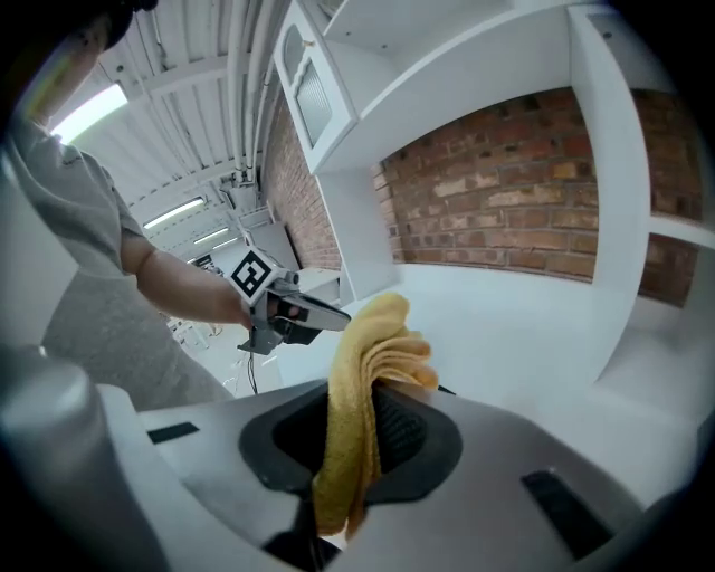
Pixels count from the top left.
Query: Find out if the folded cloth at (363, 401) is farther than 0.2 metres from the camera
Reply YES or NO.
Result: NO
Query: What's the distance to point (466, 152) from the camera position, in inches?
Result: 14.1 inches
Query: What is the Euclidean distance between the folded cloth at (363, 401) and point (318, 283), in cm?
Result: 118.1 centimetres
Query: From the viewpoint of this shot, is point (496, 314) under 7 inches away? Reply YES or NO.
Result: NO
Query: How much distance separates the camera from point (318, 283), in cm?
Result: 122.6 centimetres
